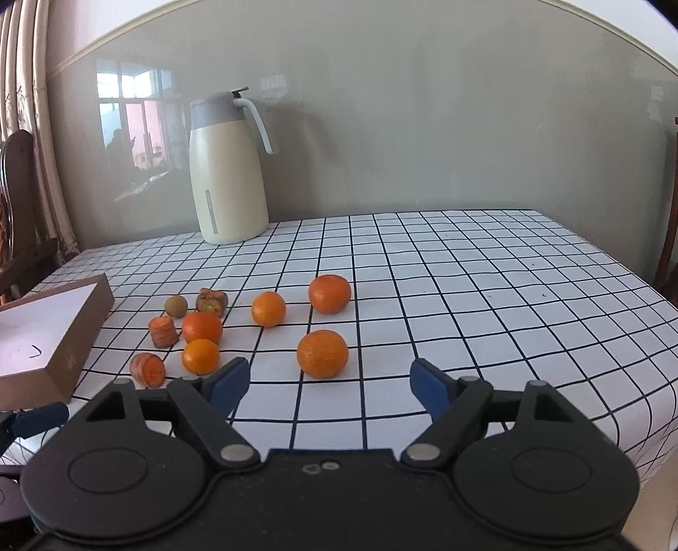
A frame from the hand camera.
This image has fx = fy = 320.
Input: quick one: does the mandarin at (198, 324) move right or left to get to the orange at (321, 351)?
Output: right
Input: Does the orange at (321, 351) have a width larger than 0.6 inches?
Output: yes
